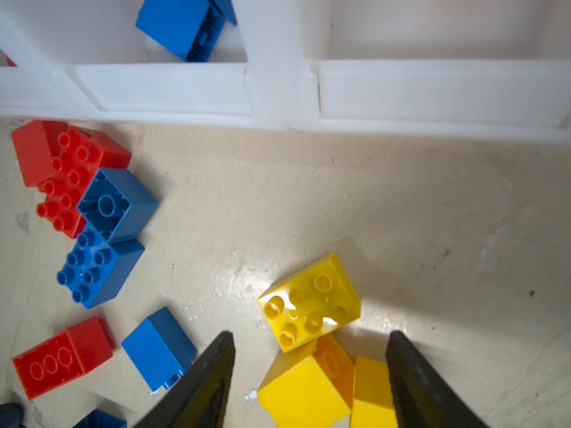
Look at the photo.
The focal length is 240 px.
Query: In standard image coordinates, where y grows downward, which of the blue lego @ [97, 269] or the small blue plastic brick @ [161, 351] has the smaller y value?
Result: The blue lego.
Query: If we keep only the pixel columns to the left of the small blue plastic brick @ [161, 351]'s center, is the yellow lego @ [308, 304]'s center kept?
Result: No.
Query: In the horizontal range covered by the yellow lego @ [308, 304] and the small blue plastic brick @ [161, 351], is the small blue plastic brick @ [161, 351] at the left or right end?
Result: Left.
